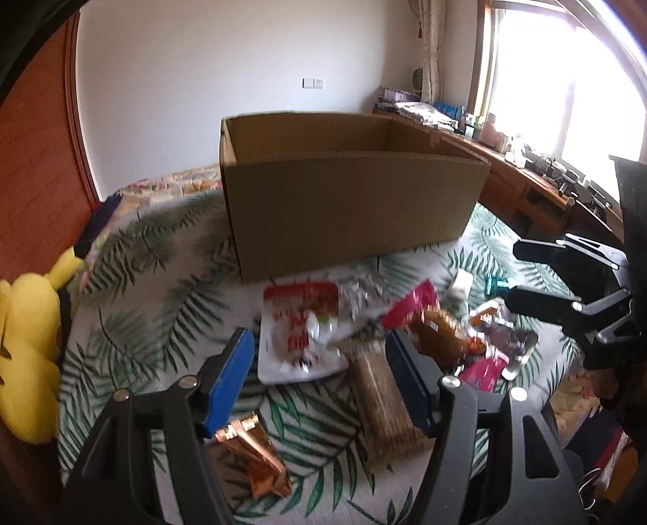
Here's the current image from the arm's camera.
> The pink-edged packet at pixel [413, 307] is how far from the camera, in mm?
192
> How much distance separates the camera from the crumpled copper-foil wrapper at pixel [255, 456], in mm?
110
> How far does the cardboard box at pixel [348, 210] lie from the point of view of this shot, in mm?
216
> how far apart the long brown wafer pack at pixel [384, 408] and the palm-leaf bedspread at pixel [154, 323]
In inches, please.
8.2
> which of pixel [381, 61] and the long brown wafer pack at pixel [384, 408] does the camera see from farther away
pixel [381, 61]
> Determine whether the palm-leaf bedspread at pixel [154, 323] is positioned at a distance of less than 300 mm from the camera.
yes
